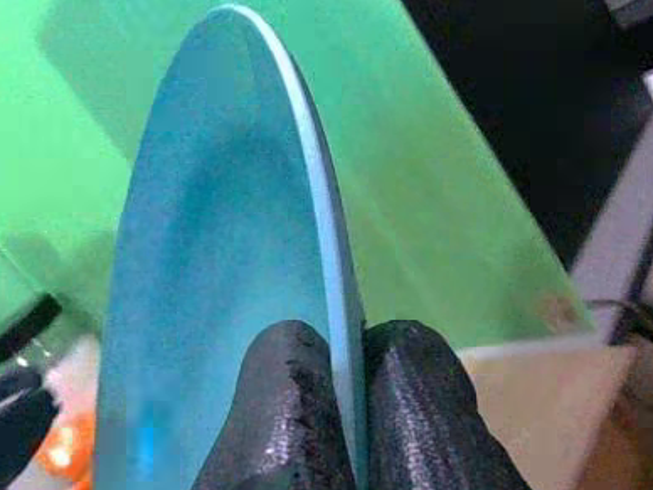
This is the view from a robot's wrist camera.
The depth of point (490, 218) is 34.2 centimetres.
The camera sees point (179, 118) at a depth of 19.9 centimetres.
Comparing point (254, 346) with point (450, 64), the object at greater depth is point (450, 64).
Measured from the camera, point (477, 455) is 6.6 centimetres away.
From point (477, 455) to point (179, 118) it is 15.6 centimetres.
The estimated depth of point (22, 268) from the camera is 77.5 centimetres.
